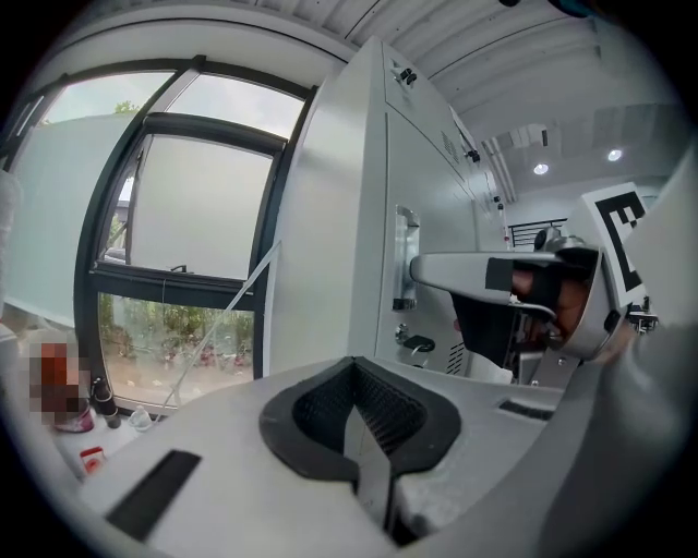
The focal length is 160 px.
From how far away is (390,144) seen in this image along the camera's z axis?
0.161m

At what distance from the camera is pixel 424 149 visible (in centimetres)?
20.8

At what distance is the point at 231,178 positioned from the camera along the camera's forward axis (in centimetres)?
69.8

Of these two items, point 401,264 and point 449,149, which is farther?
point 449,149

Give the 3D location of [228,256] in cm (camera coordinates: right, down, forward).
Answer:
(-61.9, -10.5, 72.3)

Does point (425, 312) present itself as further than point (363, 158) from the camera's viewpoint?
Yes

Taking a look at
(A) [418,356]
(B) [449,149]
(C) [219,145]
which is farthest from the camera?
(C) [219,145]

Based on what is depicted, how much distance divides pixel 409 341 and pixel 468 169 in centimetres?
48.8

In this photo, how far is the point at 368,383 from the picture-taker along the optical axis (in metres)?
0.085

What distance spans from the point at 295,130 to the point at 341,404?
1219mm

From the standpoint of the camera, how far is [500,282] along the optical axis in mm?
74

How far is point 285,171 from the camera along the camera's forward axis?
754 mm

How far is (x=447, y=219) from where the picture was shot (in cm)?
22.8

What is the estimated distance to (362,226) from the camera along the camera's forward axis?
0.440 ft

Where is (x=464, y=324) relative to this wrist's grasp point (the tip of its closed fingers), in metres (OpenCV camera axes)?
(0.089, -0.013, 0.012)

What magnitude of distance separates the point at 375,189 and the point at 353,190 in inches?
0.82

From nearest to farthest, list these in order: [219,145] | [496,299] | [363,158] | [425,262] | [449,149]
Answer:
[496,299]
[425,262]
[363,158]
[449,149]
[219,145]

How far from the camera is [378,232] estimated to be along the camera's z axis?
14.4cm

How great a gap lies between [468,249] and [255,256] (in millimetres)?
808

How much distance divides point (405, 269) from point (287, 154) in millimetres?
983

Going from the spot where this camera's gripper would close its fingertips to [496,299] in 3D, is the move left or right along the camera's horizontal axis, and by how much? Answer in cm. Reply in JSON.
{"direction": "right", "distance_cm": 7.6}

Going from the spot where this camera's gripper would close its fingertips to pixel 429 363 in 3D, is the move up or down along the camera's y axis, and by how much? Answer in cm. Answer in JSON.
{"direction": "down", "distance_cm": 6.1}

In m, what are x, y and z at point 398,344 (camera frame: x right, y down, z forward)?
(0.048, 0.068, 0.156)

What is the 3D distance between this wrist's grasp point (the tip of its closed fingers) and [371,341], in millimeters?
28

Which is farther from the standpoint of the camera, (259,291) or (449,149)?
(259,291)

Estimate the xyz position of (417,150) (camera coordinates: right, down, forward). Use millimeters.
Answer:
(96, -183, 194)

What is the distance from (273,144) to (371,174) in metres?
0.972
